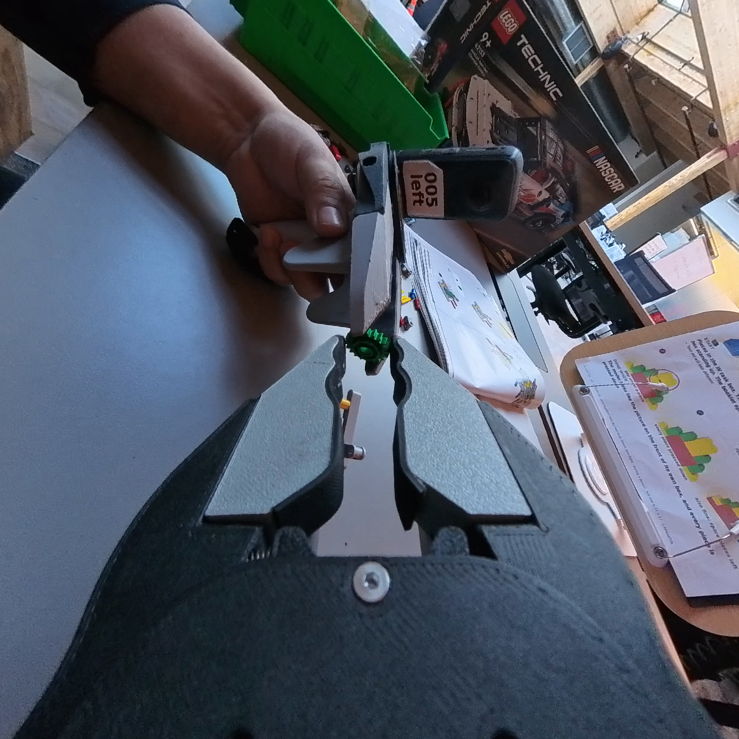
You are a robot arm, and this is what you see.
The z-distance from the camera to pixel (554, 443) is 19 in.
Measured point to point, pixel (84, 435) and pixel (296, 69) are 19 in apart.
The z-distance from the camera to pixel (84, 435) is 5 in.
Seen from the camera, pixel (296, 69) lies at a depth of 16 in.
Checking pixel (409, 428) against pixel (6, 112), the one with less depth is pixel (409, 428).
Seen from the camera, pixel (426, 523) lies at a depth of 3 in.
